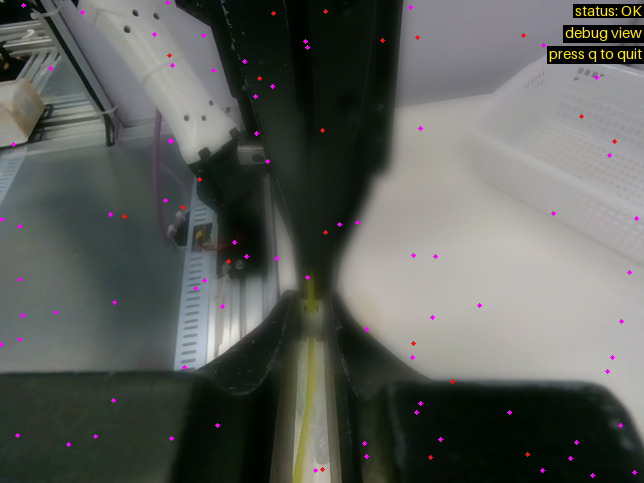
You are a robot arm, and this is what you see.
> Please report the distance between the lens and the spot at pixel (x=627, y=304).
46.1 cm.
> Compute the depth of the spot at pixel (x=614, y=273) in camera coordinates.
48.7 cm.
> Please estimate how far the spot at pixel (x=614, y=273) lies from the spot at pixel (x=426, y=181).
27.3 cm.
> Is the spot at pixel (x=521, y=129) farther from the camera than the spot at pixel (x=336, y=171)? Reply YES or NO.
YES.
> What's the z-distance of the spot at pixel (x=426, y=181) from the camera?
61.2 cm.
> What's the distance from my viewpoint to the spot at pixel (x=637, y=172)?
57.6 cm.
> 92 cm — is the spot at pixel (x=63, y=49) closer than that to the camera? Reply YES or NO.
YES.
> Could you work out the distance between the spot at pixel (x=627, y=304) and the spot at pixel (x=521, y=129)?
31.5 cm.
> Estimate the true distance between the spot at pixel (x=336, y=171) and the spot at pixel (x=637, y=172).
63.5 cm.
